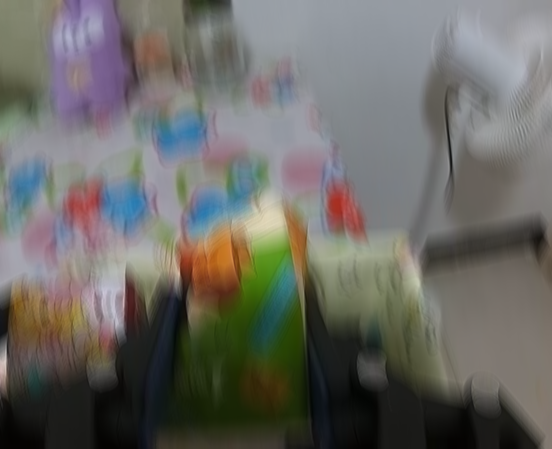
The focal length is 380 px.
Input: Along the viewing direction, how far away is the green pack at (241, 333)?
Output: roughly 0.097m
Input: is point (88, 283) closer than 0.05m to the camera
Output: no
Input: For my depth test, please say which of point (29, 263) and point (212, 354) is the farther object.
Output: point (29, 263)
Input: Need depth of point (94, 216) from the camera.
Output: roughly 0.374m
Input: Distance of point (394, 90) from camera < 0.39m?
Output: no
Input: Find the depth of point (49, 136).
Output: roughly 0.511m
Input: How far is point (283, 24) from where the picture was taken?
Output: roughly 0.607m
